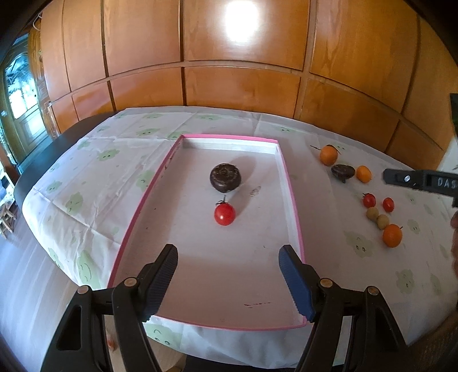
Question: Would shoving the orange at (363, 173) rightward bring it closer to the middle of the picture?
Answer: No.

Question: If the dark round fruit at (225, 176) slid into the orange at (363, 173), which way would the orange at (363, 173) get knocked from the camera's view, right or left?
Answer: Right.

